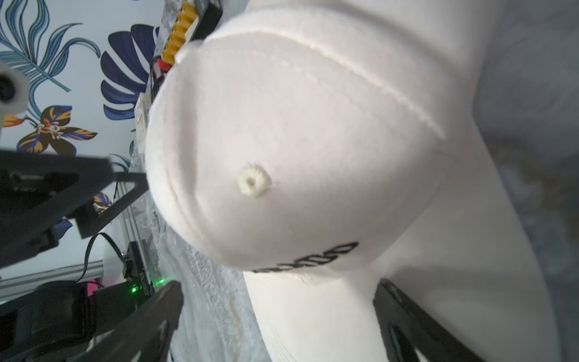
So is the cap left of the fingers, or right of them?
right
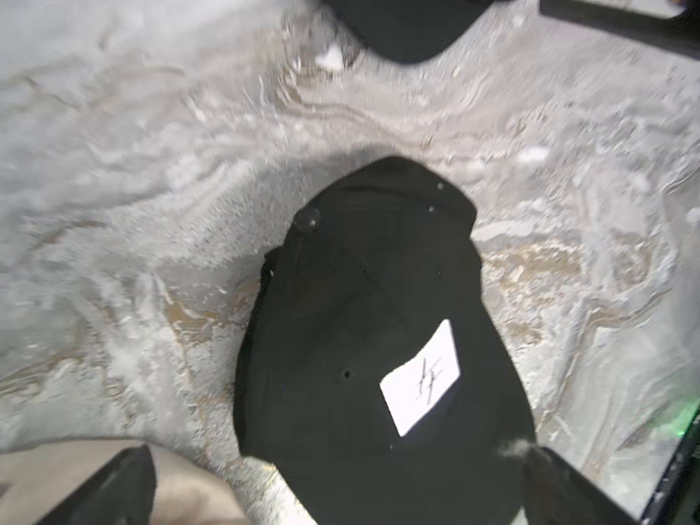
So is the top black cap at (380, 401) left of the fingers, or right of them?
right
